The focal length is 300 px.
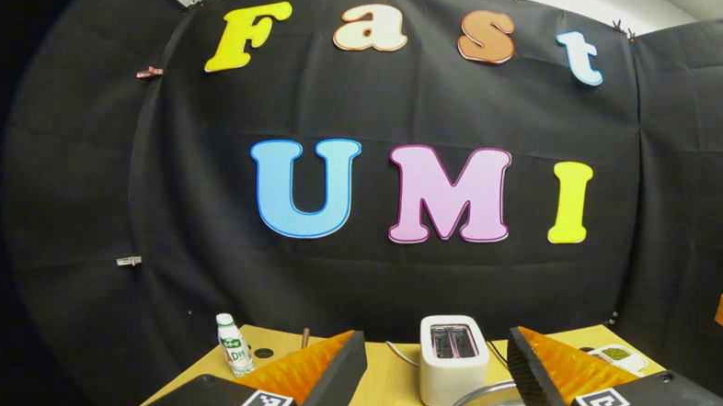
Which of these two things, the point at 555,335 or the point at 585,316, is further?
the point at 585,316

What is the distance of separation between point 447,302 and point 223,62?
1173 millimetres

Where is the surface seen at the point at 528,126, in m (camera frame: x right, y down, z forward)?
(0.490, -0.268, 0.751)

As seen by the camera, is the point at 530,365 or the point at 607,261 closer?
the point at 530,365

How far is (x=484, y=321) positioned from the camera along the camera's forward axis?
0.809 meters

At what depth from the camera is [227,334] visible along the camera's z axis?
1.740ft

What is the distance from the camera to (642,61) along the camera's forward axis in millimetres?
628

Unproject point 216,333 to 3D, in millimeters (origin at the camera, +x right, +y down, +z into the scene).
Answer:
(-559, 520, 879)

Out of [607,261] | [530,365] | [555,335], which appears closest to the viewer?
[530,365]

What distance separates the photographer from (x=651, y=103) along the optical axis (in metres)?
0.629

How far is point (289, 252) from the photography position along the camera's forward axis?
862 millimetres

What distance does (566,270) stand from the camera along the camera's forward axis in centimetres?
76.3

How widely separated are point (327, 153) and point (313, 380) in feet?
2.536

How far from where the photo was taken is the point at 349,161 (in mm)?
823

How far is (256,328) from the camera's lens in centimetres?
83.3

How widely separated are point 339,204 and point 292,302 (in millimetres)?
387

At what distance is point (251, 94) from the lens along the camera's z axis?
0.846 m

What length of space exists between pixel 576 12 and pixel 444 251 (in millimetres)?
1192

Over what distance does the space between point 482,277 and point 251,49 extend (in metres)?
1.141

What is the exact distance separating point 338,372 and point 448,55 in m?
0.930

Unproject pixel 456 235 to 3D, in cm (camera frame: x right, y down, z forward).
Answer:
(26.9, 10.8, 80.1)

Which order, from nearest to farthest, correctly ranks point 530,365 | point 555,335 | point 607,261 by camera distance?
point 530,365 → point 555,335 → point 607,261

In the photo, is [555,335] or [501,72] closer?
[555,335]
